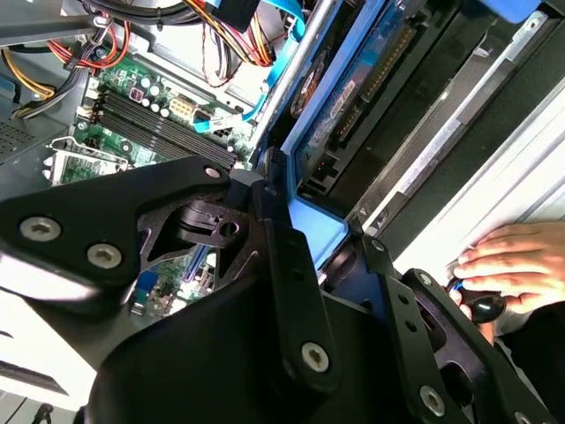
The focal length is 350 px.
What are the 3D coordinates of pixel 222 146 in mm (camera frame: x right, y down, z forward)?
(-56, -61, 332)

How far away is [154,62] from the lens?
30.6 cm

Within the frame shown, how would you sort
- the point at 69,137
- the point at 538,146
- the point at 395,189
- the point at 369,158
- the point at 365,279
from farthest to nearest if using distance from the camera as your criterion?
the point at 538,146
the point at 69,137
the point at 395,189
the point at 369,158
the point at 365,279

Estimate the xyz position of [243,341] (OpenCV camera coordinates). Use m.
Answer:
(-0.008, 0.026, 0.069)

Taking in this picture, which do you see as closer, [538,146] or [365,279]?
[365,279]

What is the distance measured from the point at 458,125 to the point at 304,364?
0.149 m

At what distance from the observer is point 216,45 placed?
0.896ft

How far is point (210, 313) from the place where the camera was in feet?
0.234

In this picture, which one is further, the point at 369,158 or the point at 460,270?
the point at 460,270

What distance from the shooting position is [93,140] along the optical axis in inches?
13.23

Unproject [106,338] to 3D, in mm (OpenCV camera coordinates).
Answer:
(-33, 24, 65)

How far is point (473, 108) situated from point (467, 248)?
0.292 metres

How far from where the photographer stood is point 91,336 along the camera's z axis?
0.064 m

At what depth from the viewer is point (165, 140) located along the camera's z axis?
330 mm

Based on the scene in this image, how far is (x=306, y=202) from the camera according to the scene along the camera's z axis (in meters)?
0.135

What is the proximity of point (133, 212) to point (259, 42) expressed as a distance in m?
0.207

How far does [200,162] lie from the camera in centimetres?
11.1

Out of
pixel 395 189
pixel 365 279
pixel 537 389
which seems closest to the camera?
pixel 365 279

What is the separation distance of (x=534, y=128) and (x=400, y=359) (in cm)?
35.7

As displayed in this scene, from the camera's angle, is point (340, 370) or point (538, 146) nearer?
point (340, 370)

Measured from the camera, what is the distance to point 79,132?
1.088ft

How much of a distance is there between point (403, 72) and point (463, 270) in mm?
339

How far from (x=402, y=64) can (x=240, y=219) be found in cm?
7.8
